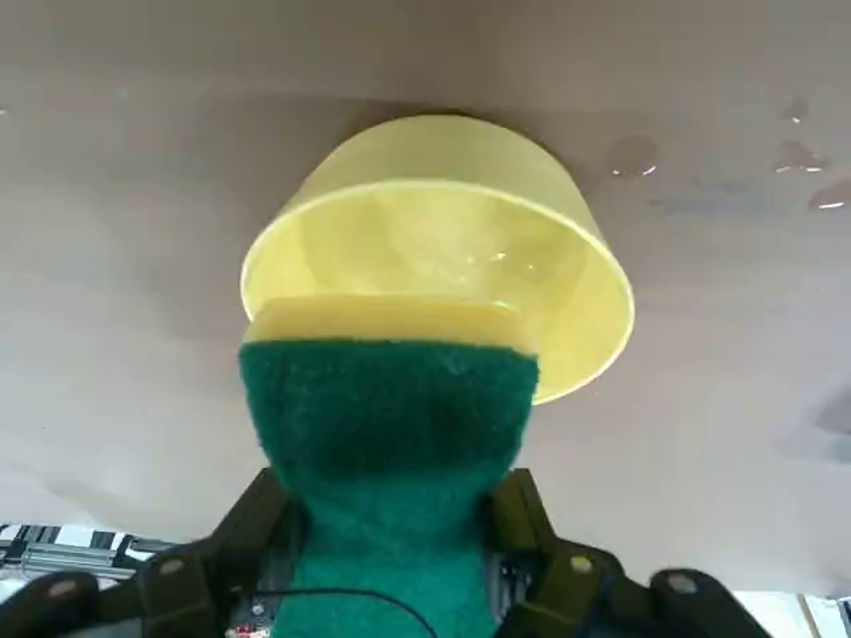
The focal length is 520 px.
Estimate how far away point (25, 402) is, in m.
0.347
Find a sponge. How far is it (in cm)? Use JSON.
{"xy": [388, 440], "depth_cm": 10.9}
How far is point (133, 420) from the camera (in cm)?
35.9
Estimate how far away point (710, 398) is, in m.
0.272
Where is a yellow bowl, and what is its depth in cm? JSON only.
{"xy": [439, 239], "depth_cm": 18.6}
